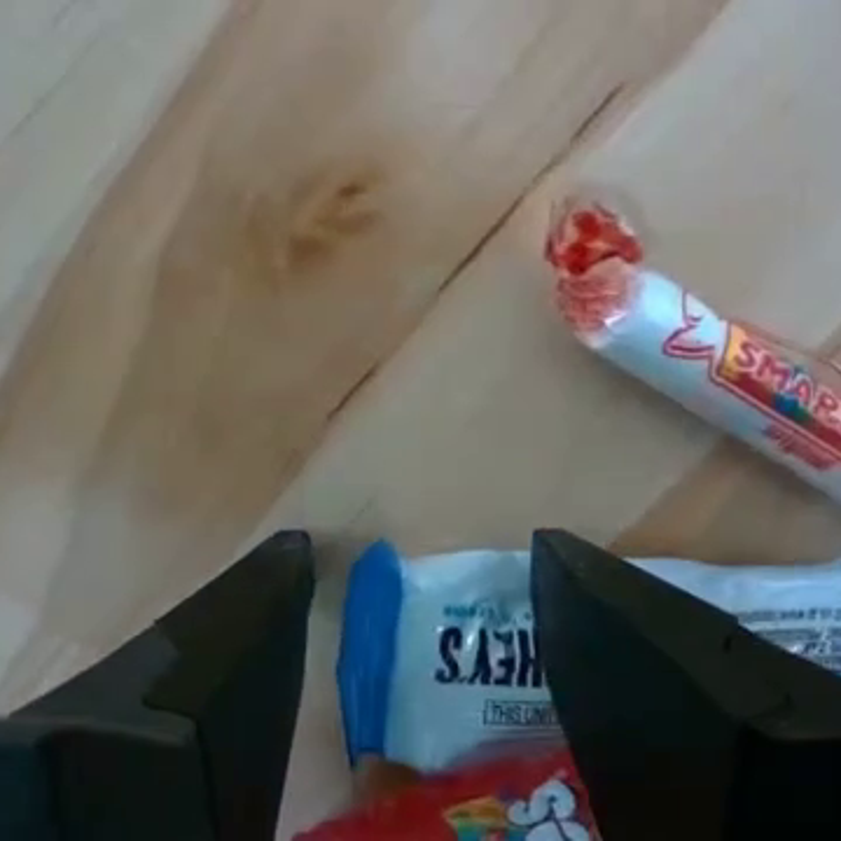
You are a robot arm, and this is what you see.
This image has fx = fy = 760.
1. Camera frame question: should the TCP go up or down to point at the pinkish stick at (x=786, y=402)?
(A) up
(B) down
A
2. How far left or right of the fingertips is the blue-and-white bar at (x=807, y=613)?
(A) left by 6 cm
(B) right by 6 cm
B
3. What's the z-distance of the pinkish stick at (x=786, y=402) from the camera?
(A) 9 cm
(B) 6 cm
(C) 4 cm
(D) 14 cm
A
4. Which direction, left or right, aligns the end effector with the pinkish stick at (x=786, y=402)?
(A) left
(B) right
B
